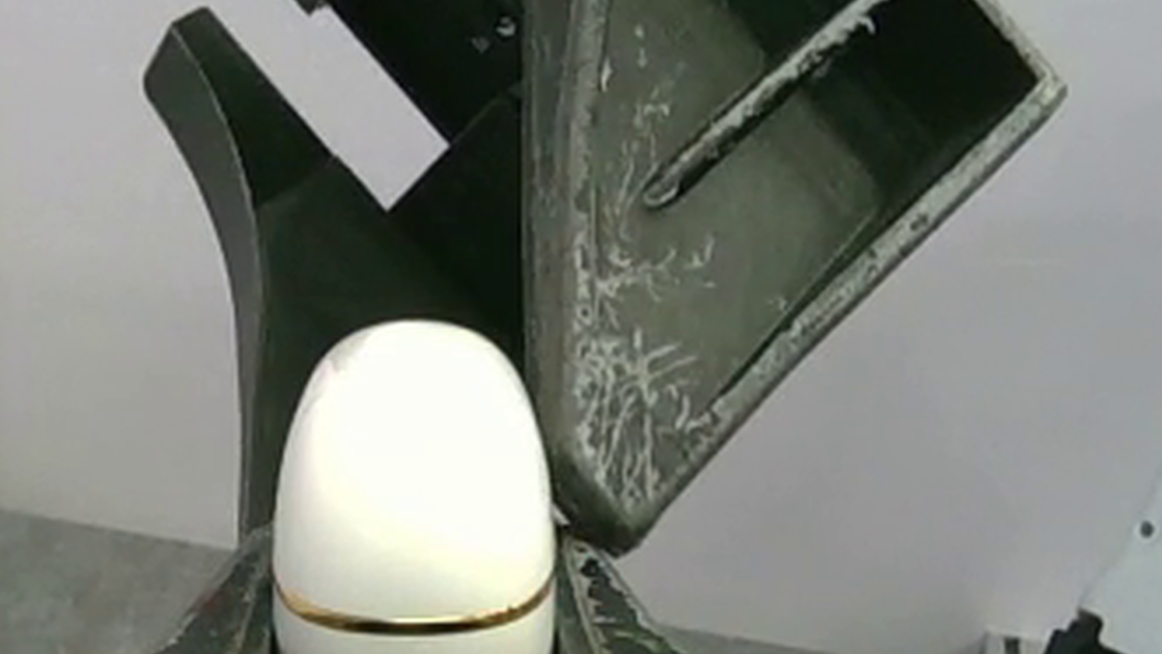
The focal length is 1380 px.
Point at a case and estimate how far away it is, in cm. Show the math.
Location: (418, 596)
Edge pixels: (274, 608), (554, 608)
Size in pixels = 554 − 274 = 280 px
Real size ≈ 2.2 cm
Distance from the camera = focal length × real size ÷ size in pixels = 1380 × 2.2 ÷ 280 = 10.8 cm
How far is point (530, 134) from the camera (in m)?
0.148
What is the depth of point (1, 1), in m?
0.907
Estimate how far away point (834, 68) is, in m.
0.166
